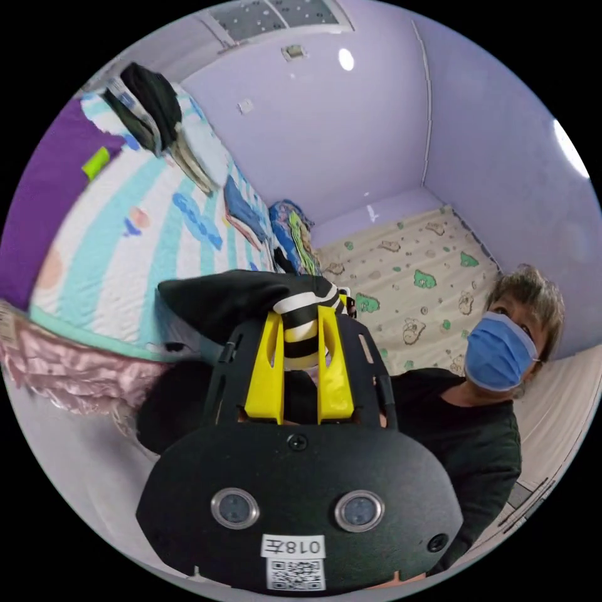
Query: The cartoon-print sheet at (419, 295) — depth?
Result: It's 167.0 centimetres away.
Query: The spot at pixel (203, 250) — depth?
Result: It's 49.9 centimetres away.
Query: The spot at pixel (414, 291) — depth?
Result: It's 169.7 centimetres away.
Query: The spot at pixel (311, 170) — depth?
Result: It's 168.9 centimetres away.
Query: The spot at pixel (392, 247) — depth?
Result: It's 190.7 centimetres away.
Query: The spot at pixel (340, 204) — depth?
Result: It's 225.0 centimetres away.
